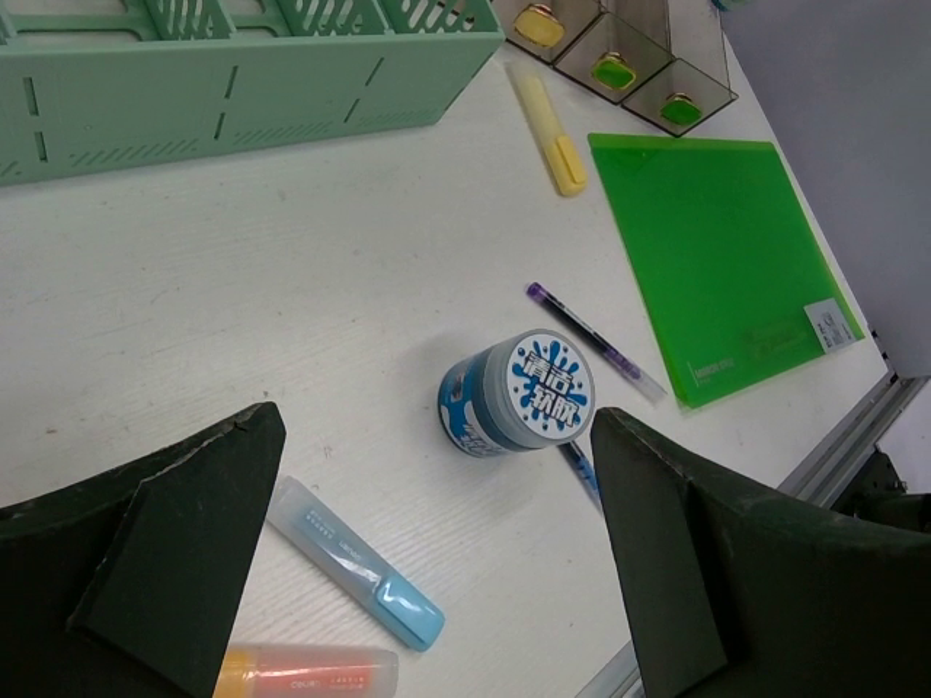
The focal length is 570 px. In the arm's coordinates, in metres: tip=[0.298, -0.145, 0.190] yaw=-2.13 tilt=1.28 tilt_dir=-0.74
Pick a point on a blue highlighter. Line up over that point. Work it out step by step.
Blue highlighter: pixel (298, 515)
Where the gripper would land: (273, 487)
Offset right in the image ≈ 0.012 m
Offset up in the image ≈ -0.014 m
Image right, in the arm's axes = (cos(yaw), sin(yaw)) = (cos(-2.13), sin(-2.13)) = (-0.531, -0.848)
Image up, in the arm's axes = (-sin(yaw), cos(yaw)) = (0.848, -0.531)
Move = offset right · image right + offset up · image up = 0.012 · (-0.531, -0.848) + (-0.014) · (0.848, -0.531) = (-0.018, -0.003) m
Goal = tip + move = (0.298, -0.145) + (-0.018, -0.003) = (0.280, -0.148) m
Distance to move = √((-0.018)² + (-0.003)²) = 0.018 m
Lined up before moving (within 0.02 m)? 0.018 < 0.02, so yes
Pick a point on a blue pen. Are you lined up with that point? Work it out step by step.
Blue pen: pixel (576, 461)
Where the gripper would land: (273, 487)
Offset right in the image ≈ 0.198 m
Offset up in the image ≈ 0.028 m
Image right, in the arm's axes = (cos(yaw), sin(yaw)) = (cos(-2.13), sin(-2.13)) = (-0.531, -0.848)
Image up, in the arm's axes = (-sin(yaw), cos(yaw)) = (0.848, -0.531)
Move = offset right · image right + offset up · image up = 0.198 · (-0.531, -0.848) + 0.028 · (0.848, -0.531) = (-0.081, -0.183) m
Goal = tip + move = (0.298, -0.145) + (-0.081, -0.183) = (0.217, -0.328) m
Distance to move = √((-0.081)² + (-0.183)²) = 0.200 m
Lined up (within 0.02 m)? 0.200 ≥ 0.02, so no
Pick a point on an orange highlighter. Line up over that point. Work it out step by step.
Orange highlighter: pixel (256, 669)
Where the gripper would land: (273, 487)
Offset right in the image ≈ -0.002 m
Offset up in the image ≈ -0.082 m
Image right, in the arm's axes = (cos(yaw), sin(yaw)) = (cos(-2.13), sin(-2.13)) = (-0.531, -0.848)
Image up, in the arm's axes = (-sin(yaw), cos(yaw)) = (0.848, -0.531)
Move = offset right · image right + offset up · image up = -0.002 · (-0.531, -0.848) + (-0.082) · (0.848, -0.531) = (-0.068, 0.045) m
Goal = tip + move = (0.298, -0.145) + (-0.068, 0.045) = (0.230, -0.100) m
Distance to move = √((-0.068)² + 0.045²) = 0.082 m
Lined up before moving (within 0.02 m)? 0.082 ≥ 0.02, so no
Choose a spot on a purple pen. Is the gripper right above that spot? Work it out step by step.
Purple pen: pixel (632, 371)
Where the gripper would land: (273, 487)
Offset right in the image ≈ 0.257 m
Offset up in the image ≈ 0.102 m
Image right, in the arm's axes = (cos(yaw), sin(yaw)) = (cos(-2.13), sin(-2.13)) = (-0.531, -0.848)
Image up, in the arm's axes = (-sin(yaw), cos(yaw)) = (0.848, -0.531)
Move = offset right · image right + offset up · image up = 0.257 · (-0.531, -0.848) + 0.102 · (0.848, -0.531) = (-0.050, -0.272) m
Goal = tip + move = (0.298, -0.145) + (-0.050, -0.272) = (0.248, -0.417) m
Distance to move = √((-0.050)² + (-0.272)²) = 0.277 m
Lined up (within 0.02 m)? 0.277 ≥ 0.02, so no
